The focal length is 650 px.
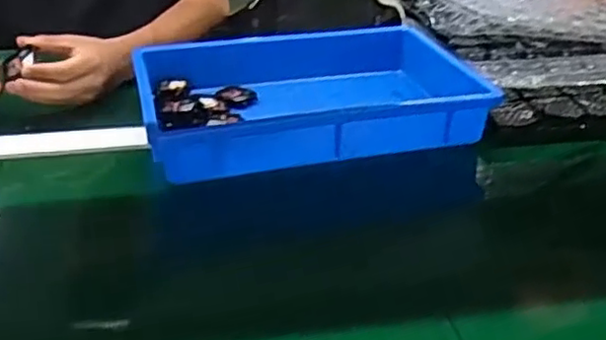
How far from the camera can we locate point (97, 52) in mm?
745

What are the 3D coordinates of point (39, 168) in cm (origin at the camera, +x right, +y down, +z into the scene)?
(-32.4, -0.2, 80.0)

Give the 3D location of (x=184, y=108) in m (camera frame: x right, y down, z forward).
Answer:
(-0.135, -0.069, 0.737)

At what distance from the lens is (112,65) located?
2.489 ft

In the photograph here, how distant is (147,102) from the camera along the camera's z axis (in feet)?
2.131

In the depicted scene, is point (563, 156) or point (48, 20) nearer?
point (563, 156)

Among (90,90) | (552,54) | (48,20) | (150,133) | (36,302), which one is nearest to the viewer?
(150,133)

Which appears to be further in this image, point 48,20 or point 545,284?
point 545,284

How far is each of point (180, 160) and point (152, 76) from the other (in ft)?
0.661

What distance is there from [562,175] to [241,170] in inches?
16.45

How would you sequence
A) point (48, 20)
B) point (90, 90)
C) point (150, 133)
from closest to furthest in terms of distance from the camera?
point (150, 133) < point (90, 90) < point (48, 20)

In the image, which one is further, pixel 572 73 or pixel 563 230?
pixel 563 230

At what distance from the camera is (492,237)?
138.5 cm

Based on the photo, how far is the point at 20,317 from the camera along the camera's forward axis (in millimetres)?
1269

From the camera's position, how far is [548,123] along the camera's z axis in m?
0.730

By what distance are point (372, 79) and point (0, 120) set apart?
0.468m

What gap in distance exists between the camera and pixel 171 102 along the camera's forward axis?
74.1 centimetres

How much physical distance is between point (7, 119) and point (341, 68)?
16.80 inches

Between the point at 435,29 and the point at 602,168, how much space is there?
28.6cm

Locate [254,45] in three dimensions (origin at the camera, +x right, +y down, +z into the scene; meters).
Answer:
(-0.064, -0.163, 0.849)

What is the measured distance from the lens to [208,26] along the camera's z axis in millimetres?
946

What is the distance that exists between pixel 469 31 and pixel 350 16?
0.178 meters

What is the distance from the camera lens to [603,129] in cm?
75.5
